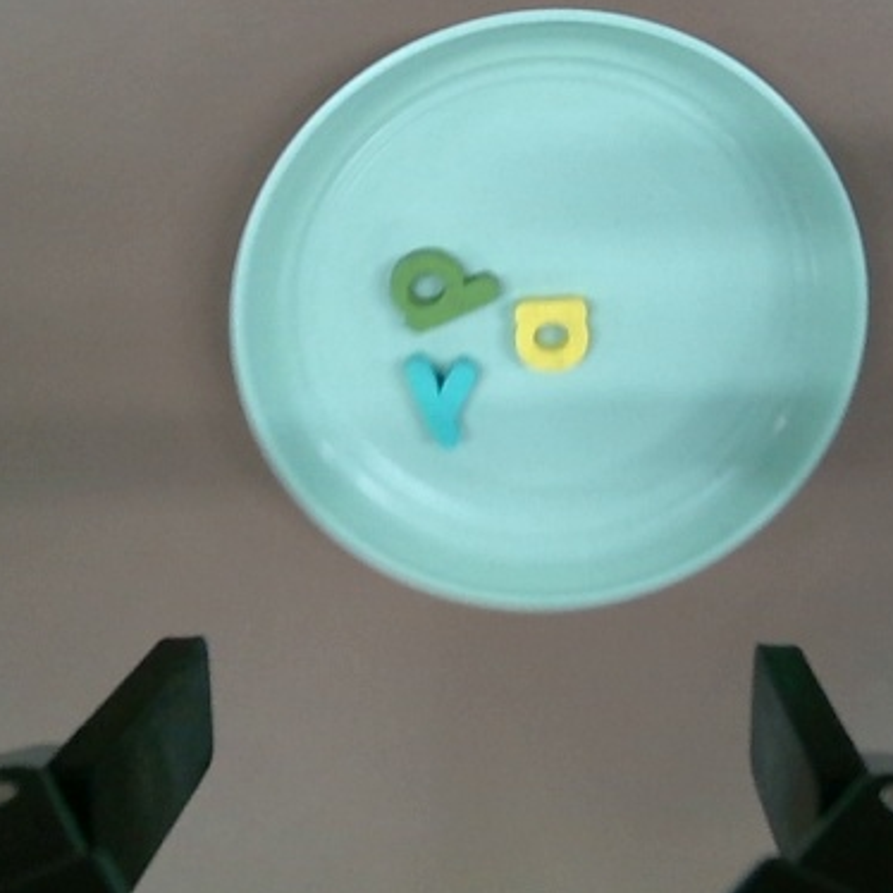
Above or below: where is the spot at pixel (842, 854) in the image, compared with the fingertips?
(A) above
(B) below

B

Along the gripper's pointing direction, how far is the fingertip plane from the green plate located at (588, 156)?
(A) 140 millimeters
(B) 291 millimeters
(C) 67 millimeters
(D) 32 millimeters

A

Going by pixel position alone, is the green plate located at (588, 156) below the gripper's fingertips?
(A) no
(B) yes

A

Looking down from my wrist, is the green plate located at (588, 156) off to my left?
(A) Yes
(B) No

B

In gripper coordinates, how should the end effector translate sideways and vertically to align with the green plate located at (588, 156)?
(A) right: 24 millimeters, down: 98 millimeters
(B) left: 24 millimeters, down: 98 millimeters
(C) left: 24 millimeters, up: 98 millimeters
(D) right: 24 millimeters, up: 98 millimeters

D

